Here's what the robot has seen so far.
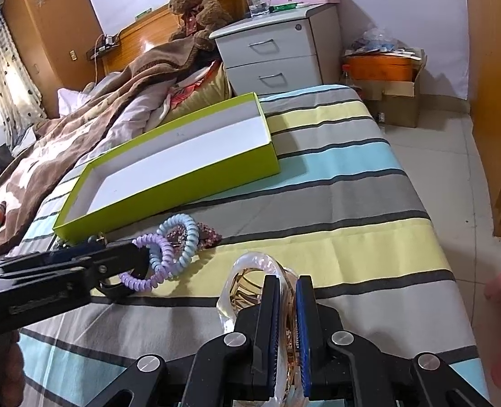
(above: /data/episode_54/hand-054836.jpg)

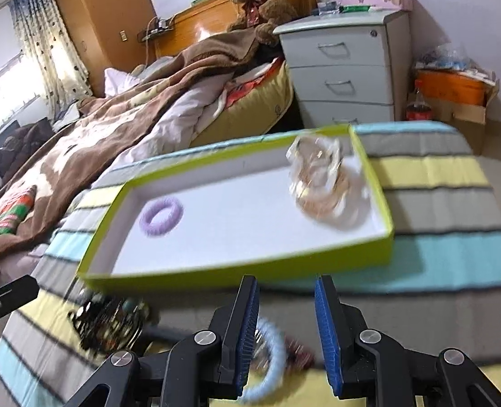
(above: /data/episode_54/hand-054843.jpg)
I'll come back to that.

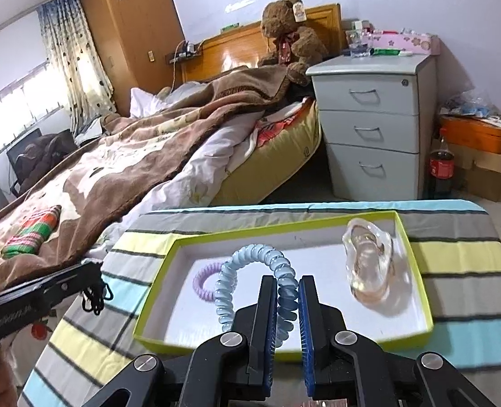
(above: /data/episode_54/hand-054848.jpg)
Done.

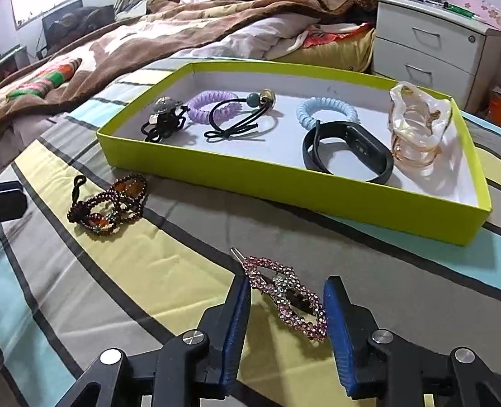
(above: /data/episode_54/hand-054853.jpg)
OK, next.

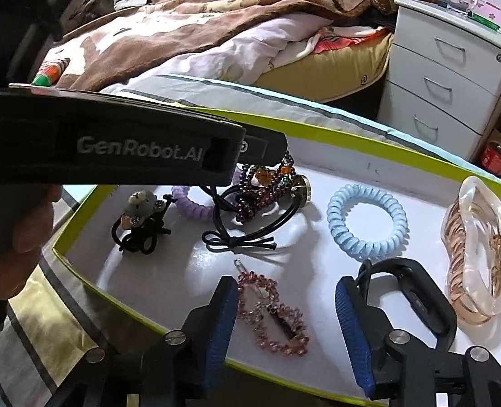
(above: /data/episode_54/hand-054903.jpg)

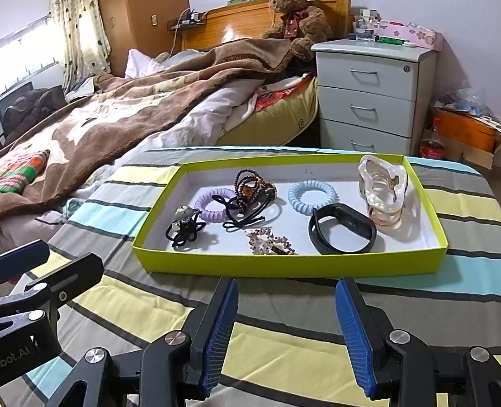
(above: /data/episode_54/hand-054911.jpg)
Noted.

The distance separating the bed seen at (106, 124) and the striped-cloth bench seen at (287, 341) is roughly 35.4 in.
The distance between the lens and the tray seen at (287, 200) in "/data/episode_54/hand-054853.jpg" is 6.4 in.
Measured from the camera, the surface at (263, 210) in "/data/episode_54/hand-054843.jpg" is 10.0 in away.
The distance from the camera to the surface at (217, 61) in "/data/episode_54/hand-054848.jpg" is 70.7 in.
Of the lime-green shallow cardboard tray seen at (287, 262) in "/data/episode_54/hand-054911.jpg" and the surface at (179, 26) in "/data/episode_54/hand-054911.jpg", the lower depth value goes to the lime-green shallow cardboard tray seen at (287, 262) in "/data/episode_54/hand-054911.jpg".
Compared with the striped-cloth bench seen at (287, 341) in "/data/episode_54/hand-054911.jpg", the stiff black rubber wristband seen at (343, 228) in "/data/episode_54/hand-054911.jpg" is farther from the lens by 3.0 in.
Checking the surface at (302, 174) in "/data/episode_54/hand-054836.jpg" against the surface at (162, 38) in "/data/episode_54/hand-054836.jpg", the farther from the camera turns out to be the surface at (162, 38) in "/data/episode_54/hand-054836.jpg".
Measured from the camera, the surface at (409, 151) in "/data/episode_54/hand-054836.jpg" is 37.6 in away.
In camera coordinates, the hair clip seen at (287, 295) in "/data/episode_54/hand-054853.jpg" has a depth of 4.9 in.
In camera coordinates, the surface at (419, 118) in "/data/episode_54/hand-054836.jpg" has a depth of 42.9 in.
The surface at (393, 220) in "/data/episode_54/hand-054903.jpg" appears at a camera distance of 6.3 in.
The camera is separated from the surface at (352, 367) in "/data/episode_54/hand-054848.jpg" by 2.5 in.
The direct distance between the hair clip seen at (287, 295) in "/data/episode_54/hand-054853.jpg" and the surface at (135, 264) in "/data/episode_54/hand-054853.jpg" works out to 3.5 in.
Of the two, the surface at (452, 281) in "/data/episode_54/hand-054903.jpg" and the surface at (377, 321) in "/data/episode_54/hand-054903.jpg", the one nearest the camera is the surface at (377, 321) in "/data/episode_54/hand-054903.jpg".
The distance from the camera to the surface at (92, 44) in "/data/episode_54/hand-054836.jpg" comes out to 69.9 in.
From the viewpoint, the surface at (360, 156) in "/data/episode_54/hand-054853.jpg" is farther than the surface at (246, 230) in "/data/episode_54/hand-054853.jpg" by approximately 1.0 in.
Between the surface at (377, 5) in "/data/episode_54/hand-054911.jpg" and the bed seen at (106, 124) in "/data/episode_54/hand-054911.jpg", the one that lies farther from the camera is the surface at (377, 5) in "/data/episode_54/hand-054911.jpg".
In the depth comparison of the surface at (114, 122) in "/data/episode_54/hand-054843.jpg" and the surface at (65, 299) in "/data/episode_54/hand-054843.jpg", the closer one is the surface at (65, 299) in "/data/episode_54/hand-054843.jpg".
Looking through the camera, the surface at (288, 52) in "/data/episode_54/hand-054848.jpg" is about 41.6 in away.
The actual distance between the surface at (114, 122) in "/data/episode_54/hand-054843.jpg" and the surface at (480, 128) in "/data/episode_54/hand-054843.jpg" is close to 60.5 in.
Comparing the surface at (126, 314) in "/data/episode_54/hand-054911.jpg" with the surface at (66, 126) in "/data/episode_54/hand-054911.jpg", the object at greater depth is the surface at (66, 126) in "/data/episode_54/hand-054911.jpg".
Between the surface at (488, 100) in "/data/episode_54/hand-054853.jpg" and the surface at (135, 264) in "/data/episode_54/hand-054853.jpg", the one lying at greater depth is the surface at (488, 100) in "/data/episode_54/hand-054853.jpg".
